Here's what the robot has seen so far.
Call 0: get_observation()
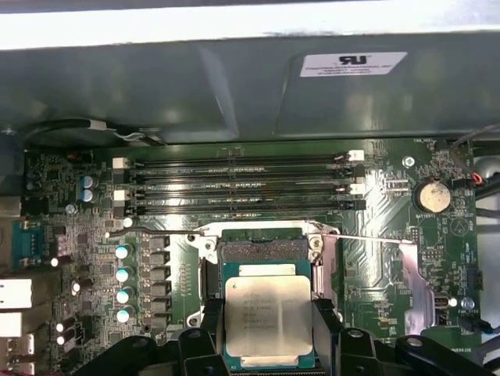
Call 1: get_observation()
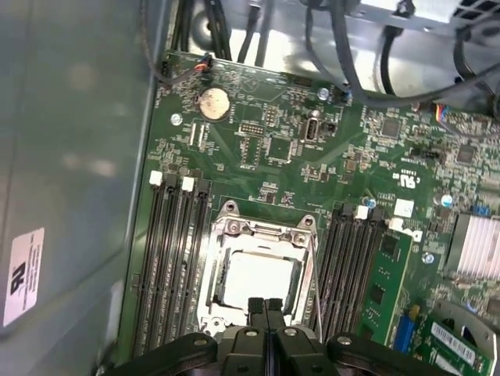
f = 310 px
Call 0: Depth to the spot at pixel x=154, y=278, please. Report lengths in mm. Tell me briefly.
The depth is 201 millimetres.
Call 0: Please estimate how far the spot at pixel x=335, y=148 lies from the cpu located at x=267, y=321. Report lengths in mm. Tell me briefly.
Somewhere around 117 millimetres.
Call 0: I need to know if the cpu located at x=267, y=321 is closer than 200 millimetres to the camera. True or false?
true
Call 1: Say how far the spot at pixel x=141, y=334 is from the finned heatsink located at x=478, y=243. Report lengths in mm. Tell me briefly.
About 246 millimetres apart.
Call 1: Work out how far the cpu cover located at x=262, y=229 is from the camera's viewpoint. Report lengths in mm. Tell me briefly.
Roughly 211 millimetres from the viewpoint.
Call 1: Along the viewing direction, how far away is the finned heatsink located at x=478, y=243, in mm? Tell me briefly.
It's roughly 214 millimetres from the lens.
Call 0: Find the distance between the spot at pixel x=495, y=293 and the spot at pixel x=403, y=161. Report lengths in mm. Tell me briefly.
Somewhere around 116 millimetres.
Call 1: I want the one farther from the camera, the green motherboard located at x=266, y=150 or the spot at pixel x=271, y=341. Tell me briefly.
The green motherboard located at x=266, y=150 is further away.
